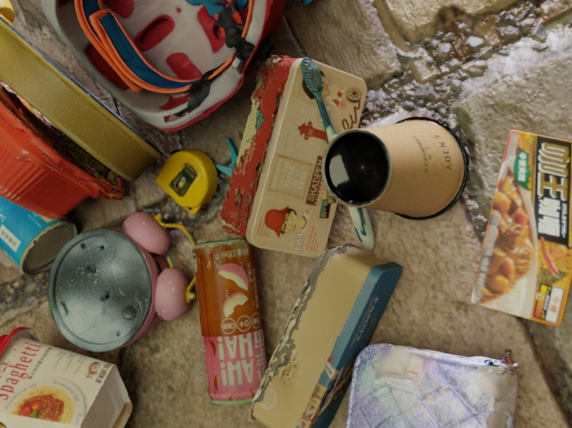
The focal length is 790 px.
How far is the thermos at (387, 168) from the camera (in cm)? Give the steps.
Opposite edges: (323, 168), (469, 168)
Physical size parallel to the image plane ≈ 12.2 cm
Apparent size = 469 − 323 = 146 px
Distance = focal length × physical size / apparent size = 790 × 12.2 / 146 = 66.0 cm
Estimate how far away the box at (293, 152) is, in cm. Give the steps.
Opposite edges: (319, 62), (267, 250)
Physical size parallel to the image plane ≈ 17.6 cm
Apparent size = √((319 − 267)² + (250 − 62)²) = 195 px
Distance = focal length × physical size / apparent size = 790 × 17.6 / 195 = 71.3 cm
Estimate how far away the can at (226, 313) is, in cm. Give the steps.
Opposite edges: (221, 240), (243, 404)
Physical size parallel to the image plane ≈ 15.3 cm
Apparent size = √((243 − 221)² + (404 − 240)²) = 165 px
Distance = focal length × physical size / apparent size = 790 × 15.3 / 165 = 73.3 cm
